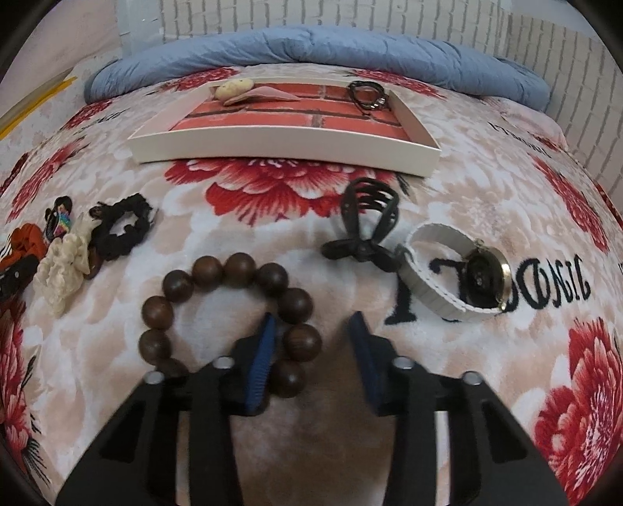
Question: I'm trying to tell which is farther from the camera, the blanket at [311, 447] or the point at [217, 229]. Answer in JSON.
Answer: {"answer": "point at [217, 229]"}

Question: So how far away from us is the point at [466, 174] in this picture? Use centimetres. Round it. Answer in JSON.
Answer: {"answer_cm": 23}

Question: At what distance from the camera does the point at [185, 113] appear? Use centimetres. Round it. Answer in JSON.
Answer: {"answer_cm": 28}

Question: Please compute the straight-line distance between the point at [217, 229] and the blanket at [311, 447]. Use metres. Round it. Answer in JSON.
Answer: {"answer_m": 0.14}

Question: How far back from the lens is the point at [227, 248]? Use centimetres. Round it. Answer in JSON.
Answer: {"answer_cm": 15}

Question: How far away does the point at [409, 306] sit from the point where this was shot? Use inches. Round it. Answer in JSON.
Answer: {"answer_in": 5}

